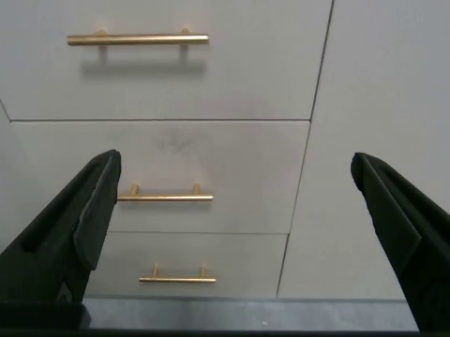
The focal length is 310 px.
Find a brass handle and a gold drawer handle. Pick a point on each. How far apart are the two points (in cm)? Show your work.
Brass handle: at (127, 197), depth ≈ 47.9 cm
Gold drawer handle: at (101, 38), depth ≈ 31.3 cm
Difference in the image plane ≈ 18.0 cm
Depth difference = 47.9 − 31.3 = 16.6 cm
Straight-line distance = √(difference in the image plane² + depth difference²) = √(18.0² + 16.6²) = 24.5 cm
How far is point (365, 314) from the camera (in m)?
0.74
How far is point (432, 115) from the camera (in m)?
0.40
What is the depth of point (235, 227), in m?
0.56
